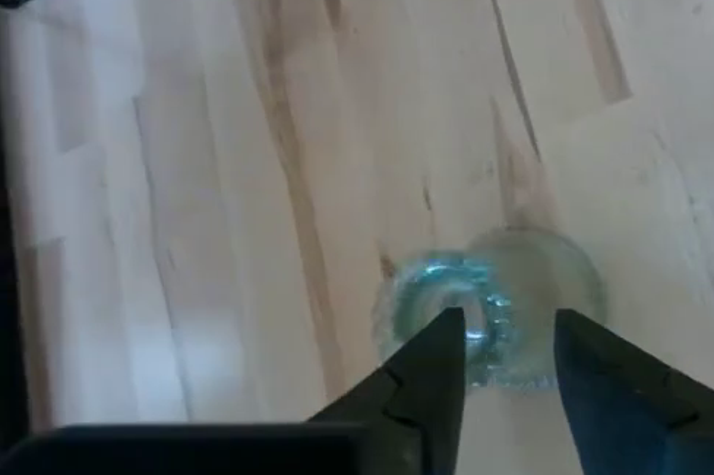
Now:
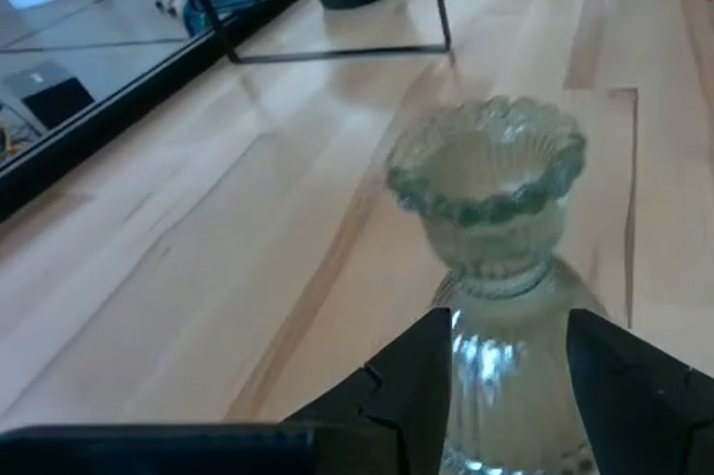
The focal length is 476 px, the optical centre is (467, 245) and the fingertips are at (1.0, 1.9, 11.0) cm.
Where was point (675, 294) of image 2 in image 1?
[563, 112]
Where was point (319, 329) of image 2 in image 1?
[333, 258]
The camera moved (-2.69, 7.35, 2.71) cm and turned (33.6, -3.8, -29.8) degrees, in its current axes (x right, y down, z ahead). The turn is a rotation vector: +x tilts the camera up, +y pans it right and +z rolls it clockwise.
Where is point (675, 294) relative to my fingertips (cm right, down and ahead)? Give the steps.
Match in image 1: (563, 112)
Lens distortion: small
With the camera's turn undone = (563, 112) rotated by (-33.6, 3.8, 29.8) degrees = (582, 467)
Disparity in y = 467 − 294 = 173 px
Pixels from centre = 467 − 245 = 222 px
Depth = (focal length × move down − pixels from centre × move ahead) / disparity = (476 × 7.35 − 222 × 2.71) / 173 = (3498.6 − 601.62) / 173 = 2896.98 / 173 = 16.7 cm
Right of the camera = (x − centre x) × depth / focal length = (675 − 467) × 16.7 / 476 = 7.3 cm
Down from the camera = (y − centre y) × depth / focal length = (294 − 245) × 16.7 / 476 = 1.7 cm
Offset = (right, down, depth) − fingertips = (7.3, 1.7, 16.7) − (1.0, 1.9, 11.0) = (6.3, -0.2, 5.7) cm
If I closed now, would that point be between the fingertips? no
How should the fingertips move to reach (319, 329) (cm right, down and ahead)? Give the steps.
Match in image 1: (333, 258)
Lens distortion: small
With the camera's turn undone = (333, 258) rotated by (-33.6, 3.8, 29.8) degrees = (281, 482)
Disparity in y = 482 − 329 = 153 px
Pixels from centre = 482 − 245 = 237 px
Depth = (focal length × move down − pixels from centre × move ahead) / disparity = (476 × 7.35 − 237 × 2.71) / 153 = (3498.6 − 642.27) / 153 = 2856.33 / 153 = 18.7 cm
Right of the camera = (x − centre x) × depth / focal length = (319 − 467) × 18.7 / 476 = -5.8 cm
Down from the camera = (y − centre y) × depth / focal length = (329 − 245) × 18.7 / 476 = 3.3 cm
Offset = (right, down, depth) − fingertips = (-5.8, 3.3, 18.7) − (1.0, 1.9, 11.0) = (-6.8, 1.4, 7.7) cm
If I closed now, would that point be between the fingertips? no
